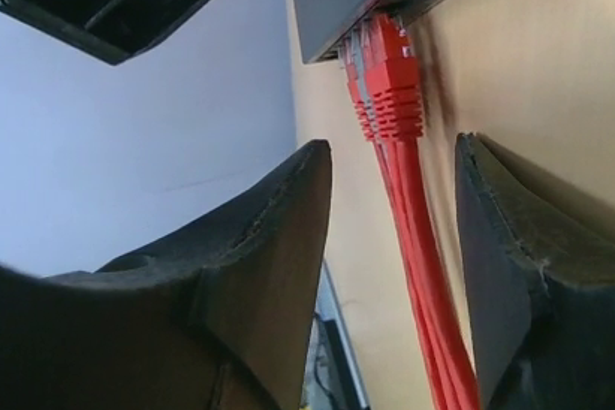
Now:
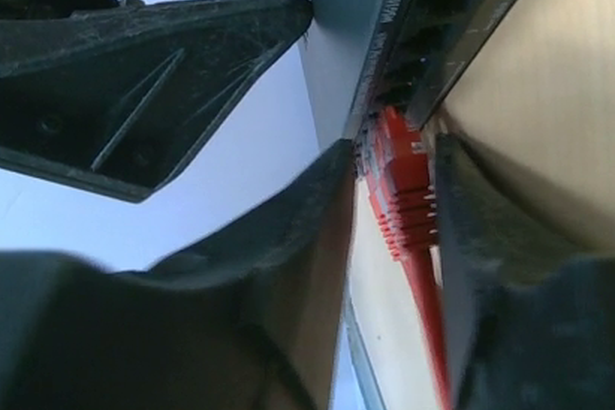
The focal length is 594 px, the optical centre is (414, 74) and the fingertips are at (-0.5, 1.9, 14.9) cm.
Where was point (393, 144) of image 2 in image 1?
[384, 47]
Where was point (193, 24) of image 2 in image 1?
out of view
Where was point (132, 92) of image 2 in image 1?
out of view
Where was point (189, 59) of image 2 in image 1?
out of view
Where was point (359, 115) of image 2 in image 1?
[355, 19]
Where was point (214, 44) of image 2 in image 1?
out of view
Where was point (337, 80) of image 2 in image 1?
out of view
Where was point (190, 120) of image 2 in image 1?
[172, 0]
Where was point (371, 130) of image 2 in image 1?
[363, 31]
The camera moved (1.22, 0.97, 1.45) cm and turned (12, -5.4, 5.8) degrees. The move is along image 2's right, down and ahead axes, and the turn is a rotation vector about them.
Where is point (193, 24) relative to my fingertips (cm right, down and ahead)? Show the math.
In image 1: out of view, so can't triangulate
Depth: about 16.5 cm
Right of the camera = (x - centre x) * depth / focal length = (193 - 414) * 16.5 / 594 = -6.1 cm
Down from the camera = (y - centre y) * depth / focal length = (24 - 74) * 16.5 / 594 = -1.4 cm
Offset = (right, down, depth) - fingertips = (-6.1, -1.4, 16.5) - (-0.5, 1.9, 14.9) = (-5.6, -3.3, 1.6) cm
Between the fingers? no
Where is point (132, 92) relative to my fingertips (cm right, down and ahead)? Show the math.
In image 1: out of view, so can't triangulate
Depth: about 17.8 cm
Right of the camera = (x - centre x) * depth / focal length = (132 - 414) * 17.8 / 594 = -8.5 cm
Down from the camera = (y - centre y) * depth / focal length = (92 - 74) * 17.8 / 594 = 0.5 cm
Offset = (right, down, depth) - fingertips = (-8.5, 0.5, 17.8) - (-0.5, 1.9, 14.9) = (-8.0, -1.4, 2.9) cm
Between the fingers? no
